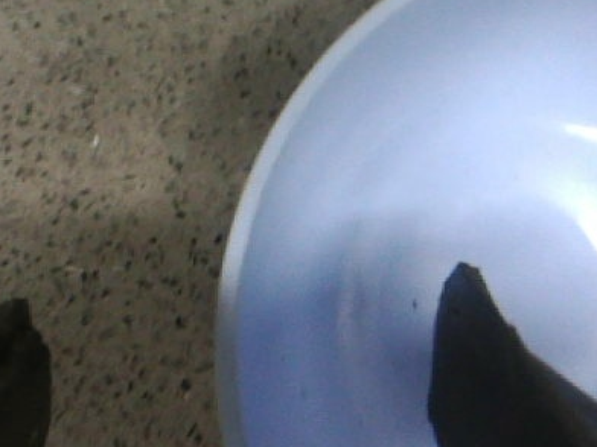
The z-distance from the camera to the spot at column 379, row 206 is 15.5 centimetres.
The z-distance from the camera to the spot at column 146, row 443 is 16.1 centimetres.
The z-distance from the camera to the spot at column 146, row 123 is 16.4 centimetres.
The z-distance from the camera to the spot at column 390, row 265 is 16.0 centimetres.
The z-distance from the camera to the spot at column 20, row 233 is 15.9 centimetres.
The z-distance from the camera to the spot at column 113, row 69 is 16.4 centimetres.
